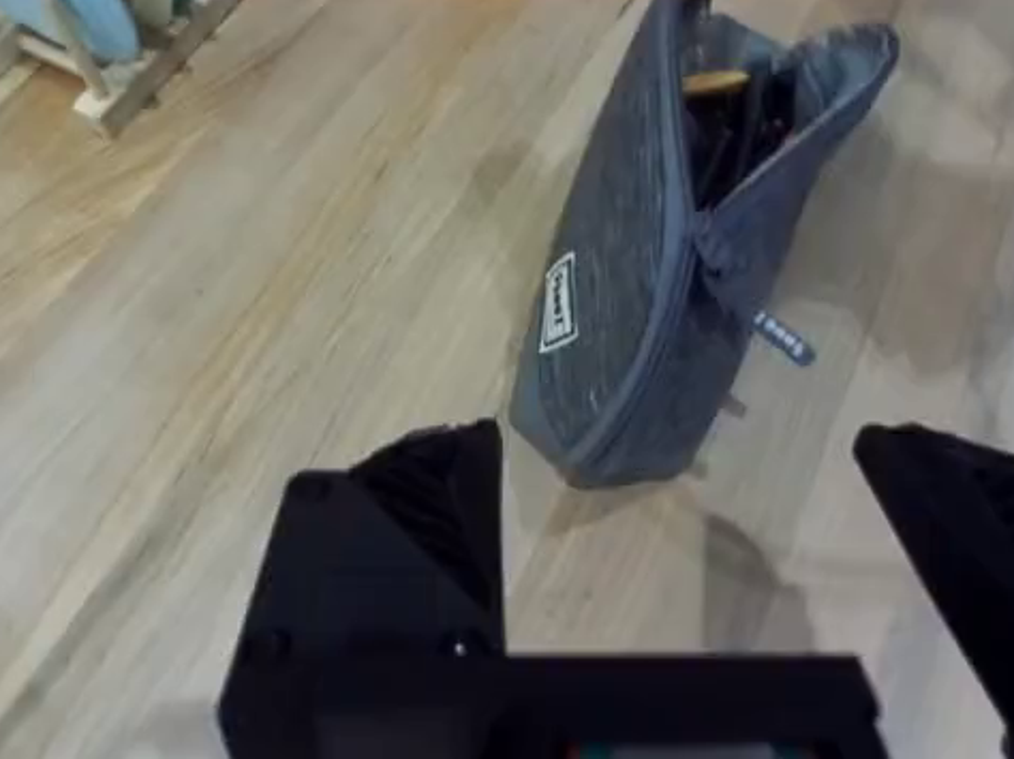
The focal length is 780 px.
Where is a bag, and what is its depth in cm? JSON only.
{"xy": [655, 285], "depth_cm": 25.3}
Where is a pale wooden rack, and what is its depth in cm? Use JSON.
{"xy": [118, 86], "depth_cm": 35.8}
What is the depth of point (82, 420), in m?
0.311
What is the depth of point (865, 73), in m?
0.315
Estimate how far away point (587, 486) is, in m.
0.315
